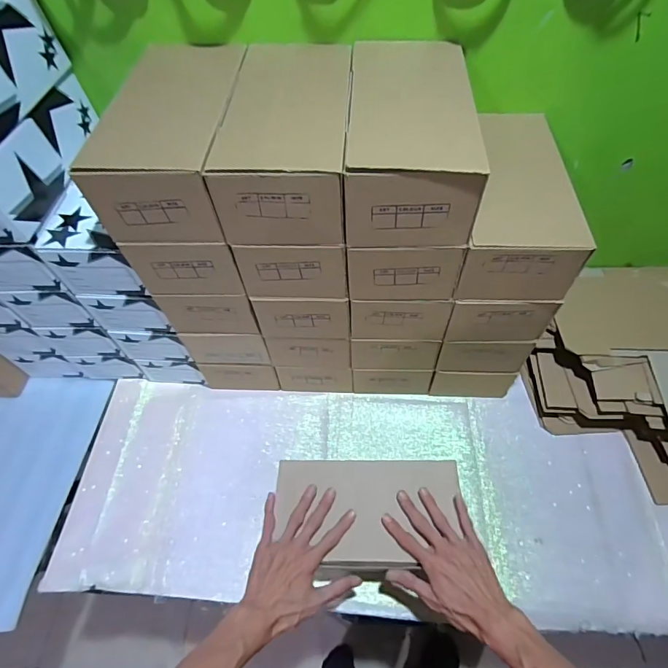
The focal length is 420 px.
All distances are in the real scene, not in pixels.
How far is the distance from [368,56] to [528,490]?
2.319 feet

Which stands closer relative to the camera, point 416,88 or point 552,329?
point 416,88

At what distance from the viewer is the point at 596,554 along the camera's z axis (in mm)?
651

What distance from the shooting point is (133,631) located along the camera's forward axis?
4.369ft

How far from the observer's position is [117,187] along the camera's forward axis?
1.417 feet

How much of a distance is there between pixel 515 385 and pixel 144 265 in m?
0.688

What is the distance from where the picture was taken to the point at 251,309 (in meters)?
0.603

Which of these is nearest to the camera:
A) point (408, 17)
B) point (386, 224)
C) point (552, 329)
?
point (386, 224)

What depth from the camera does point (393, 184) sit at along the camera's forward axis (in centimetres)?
41.4

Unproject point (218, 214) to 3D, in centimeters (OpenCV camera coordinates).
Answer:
(-12.7, -13.1, 46.0)

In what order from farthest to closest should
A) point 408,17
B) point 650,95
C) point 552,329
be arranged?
point 552,329 > point 650,95 > point 408,17

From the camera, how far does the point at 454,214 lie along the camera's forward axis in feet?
1.434

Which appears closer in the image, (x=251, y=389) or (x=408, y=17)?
(x=408, y=17)

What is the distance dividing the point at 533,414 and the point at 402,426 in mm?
247

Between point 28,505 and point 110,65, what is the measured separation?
2.406 feet

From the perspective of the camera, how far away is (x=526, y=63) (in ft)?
1.838

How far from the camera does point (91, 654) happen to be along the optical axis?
50.11 inches

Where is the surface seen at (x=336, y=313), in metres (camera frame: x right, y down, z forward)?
(0.004, -0.030, 0.598)

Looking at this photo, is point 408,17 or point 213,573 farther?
point 213,573

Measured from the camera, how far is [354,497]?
2.064 feet

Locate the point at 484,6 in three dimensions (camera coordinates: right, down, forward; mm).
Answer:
(185, -402, 512)

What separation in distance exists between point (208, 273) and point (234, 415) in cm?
34.3

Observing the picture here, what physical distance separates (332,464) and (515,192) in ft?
1.505
